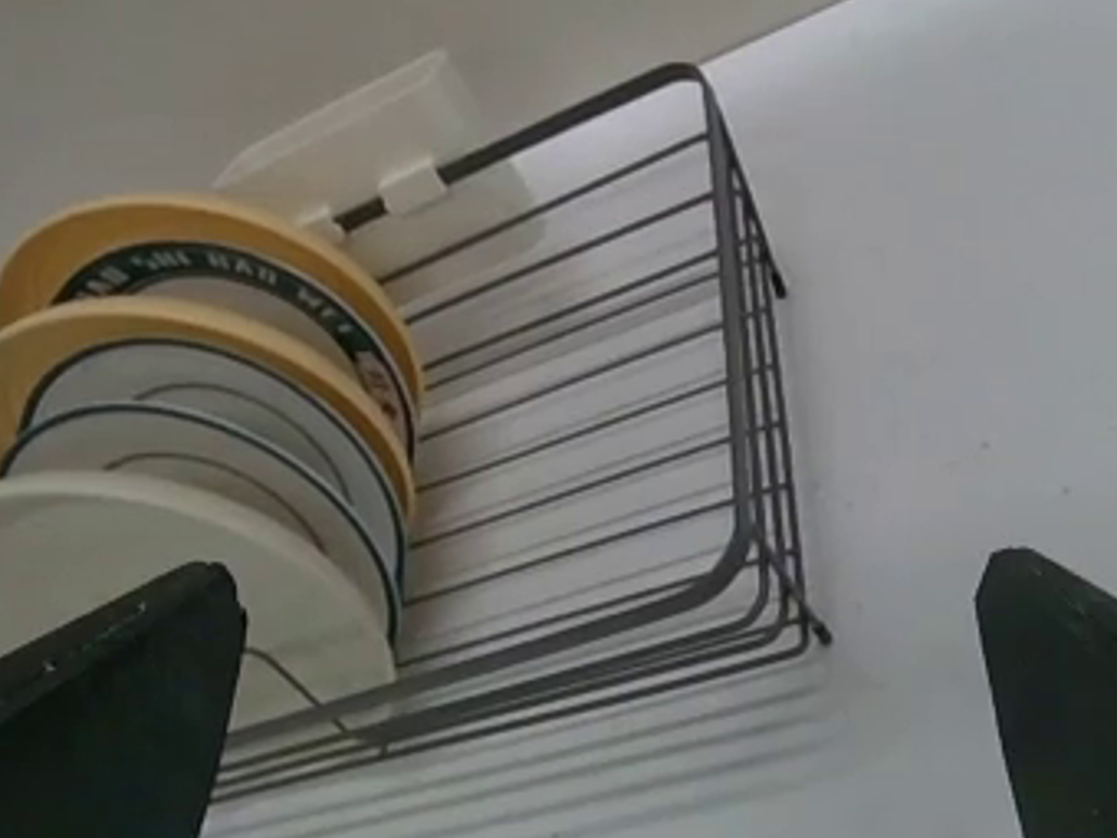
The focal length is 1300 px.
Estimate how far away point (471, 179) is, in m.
0.580
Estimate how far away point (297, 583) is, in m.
0.491
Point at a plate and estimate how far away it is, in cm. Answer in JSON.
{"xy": [175, 445], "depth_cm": 55.3}
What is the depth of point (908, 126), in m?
0.608
